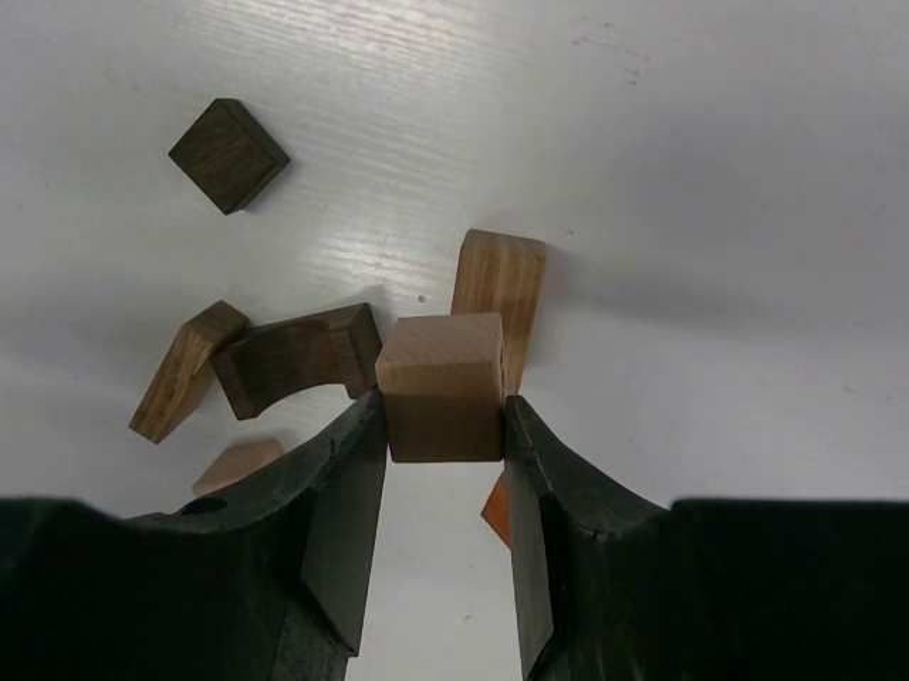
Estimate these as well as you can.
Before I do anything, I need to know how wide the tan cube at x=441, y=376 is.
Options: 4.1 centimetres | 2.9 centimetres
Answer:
2.9 centimetres
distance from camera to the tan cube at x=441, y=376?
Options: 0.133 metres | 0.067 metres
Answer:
0.133 metres
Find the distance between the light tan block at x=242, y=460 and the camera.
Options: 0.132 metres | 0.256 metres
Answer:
0.256 metres
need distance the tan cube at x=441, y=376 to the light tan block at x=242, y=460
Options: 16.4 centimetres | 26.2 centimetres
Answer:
16.4 centimetres
